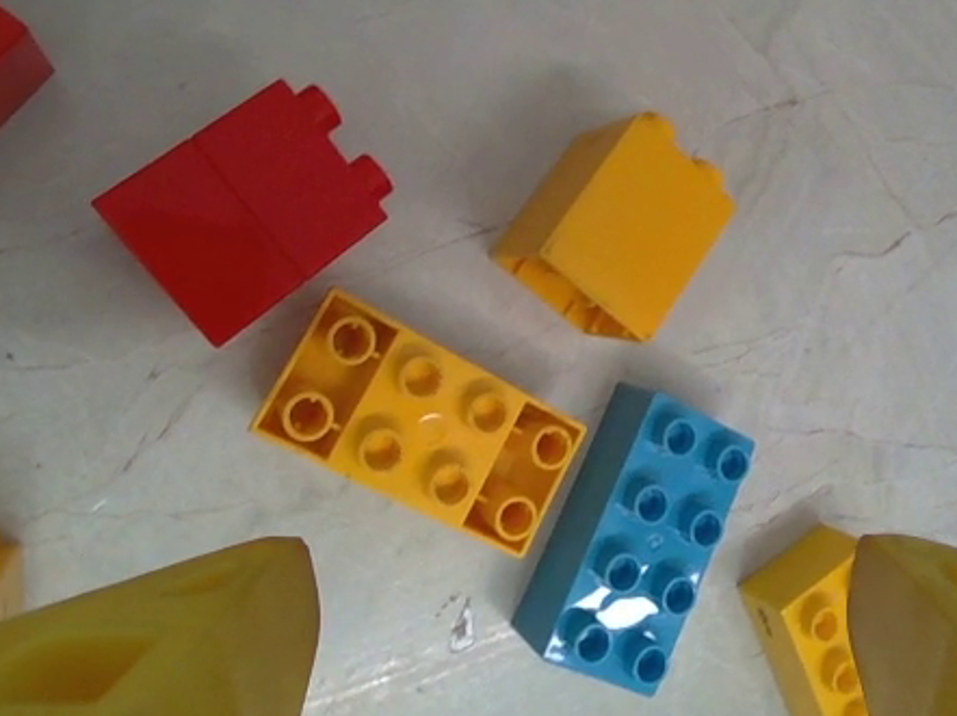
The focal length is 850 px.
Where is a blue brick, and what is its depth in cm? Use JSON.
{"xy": [637, 537], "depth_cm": 19.2}
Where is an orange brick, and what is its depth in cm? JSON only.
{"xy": [418, 422], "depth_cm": 17.1}
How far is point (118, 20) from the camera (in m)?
0.17
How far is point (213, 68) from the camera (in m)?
0.17
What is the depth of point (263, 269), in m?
0.15
